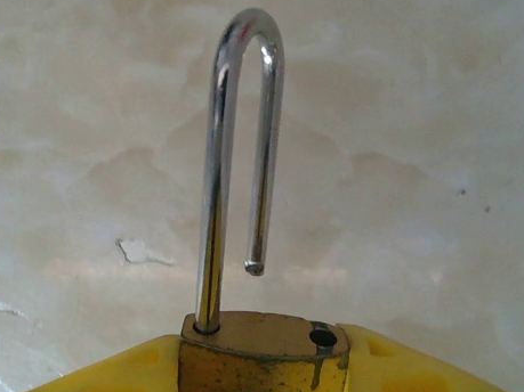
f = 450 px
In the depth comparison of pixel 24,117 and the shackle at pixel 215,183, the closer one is the shackle at pixel 215,183.
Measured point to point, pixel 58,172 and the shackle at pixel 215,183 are sixty-three millimetres apart.
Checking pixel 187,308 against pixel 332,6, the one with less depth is pixel 332,6.
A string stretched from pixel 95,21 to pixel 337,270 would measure ninety millimetres.
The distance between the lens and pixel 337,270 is one hundred twenty-five millimetres.
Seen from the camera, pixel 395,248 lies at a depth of one hundred twenty-two millimetres.
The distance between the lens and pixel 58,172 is one hundred twenty millimetres.
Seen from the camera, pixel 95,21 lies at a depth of one hundred seven millimetres.
